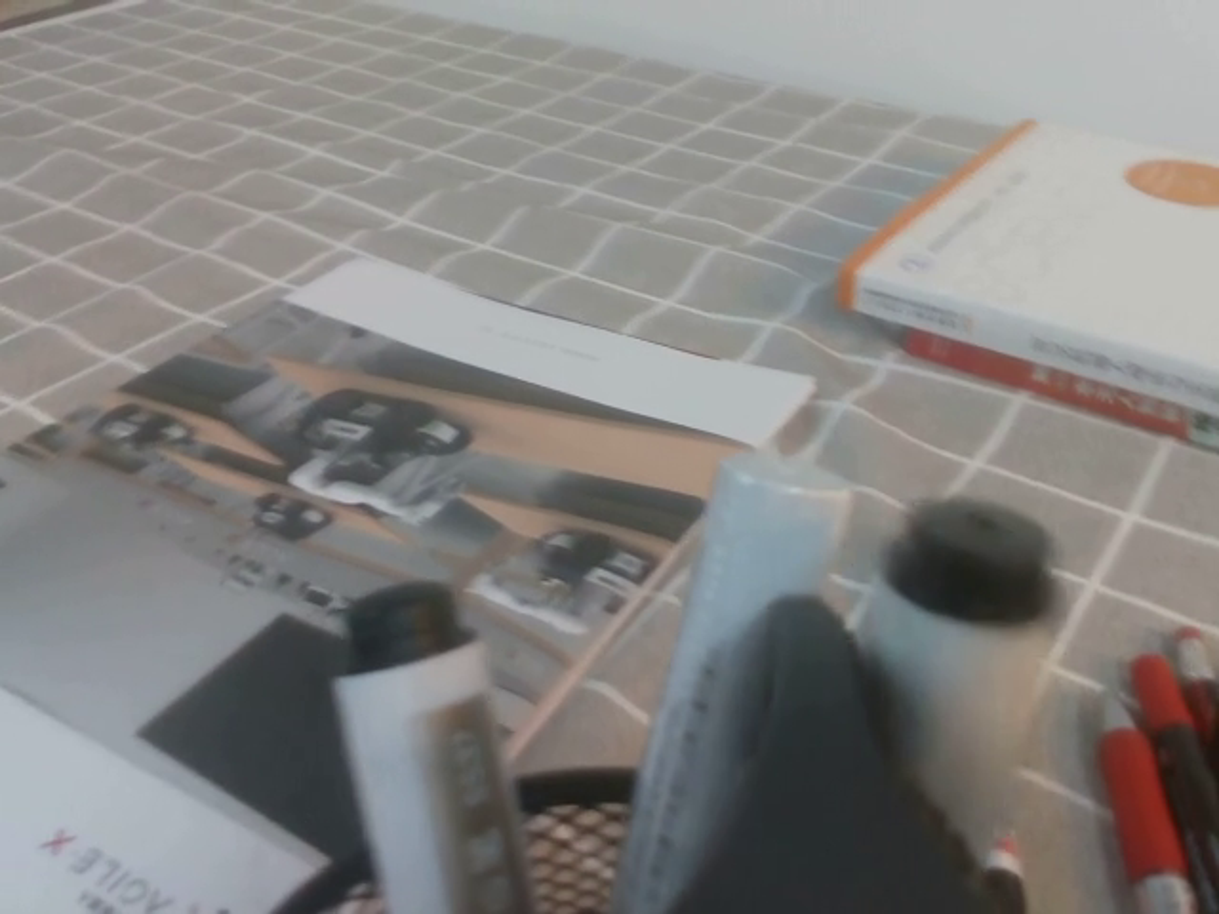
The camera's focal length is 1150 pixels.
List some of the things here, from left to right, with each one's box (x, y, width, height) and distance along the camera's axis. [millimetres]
1. white book: [0, 689, 310, 225]; 258 mm
2. black mesh pen holder: [272, 769, 362, 145]; 157 mm
3. white marker with black cap: [335, 583, 196, 331]; 130 mm
4. white book: [840, 122, 379, 291]; 428 mm
5. white marker with black cap: [859, 499, 194, 362]; 99 mm
6. red book: [905, 329, 314, 120]; 386 mm
7. red pen: [1099, 697, 97, 217]; 244 mm

